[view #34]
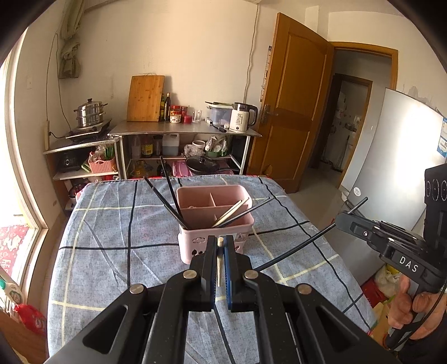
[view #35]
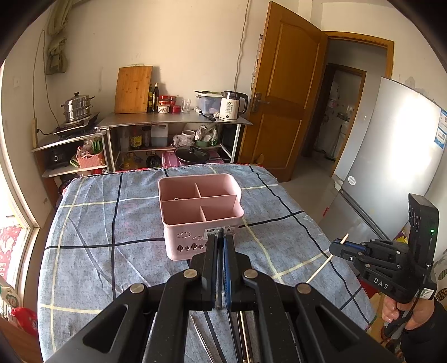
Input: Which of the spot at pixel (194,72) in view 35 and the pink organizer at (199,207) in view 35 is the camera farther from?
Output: The spot at pixel (194,72) in view 35
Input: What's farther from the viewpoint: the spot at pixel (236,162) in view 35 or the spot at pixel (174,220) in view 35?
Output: The spot at pixel (236,162) in view 35
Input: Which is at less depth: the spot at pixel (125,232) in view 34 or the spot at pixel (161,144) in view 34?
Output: The spot at pixel (125,232) in view 34
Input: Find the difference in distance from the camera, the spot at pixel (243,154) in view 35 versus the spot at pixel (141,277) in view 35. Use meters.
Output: 1.335 m
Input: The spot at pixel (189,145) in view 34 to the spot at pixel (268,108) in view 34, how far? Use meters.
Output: 0.813 m
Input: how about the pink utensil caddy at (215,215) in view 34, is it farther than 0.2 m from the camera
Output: Yes
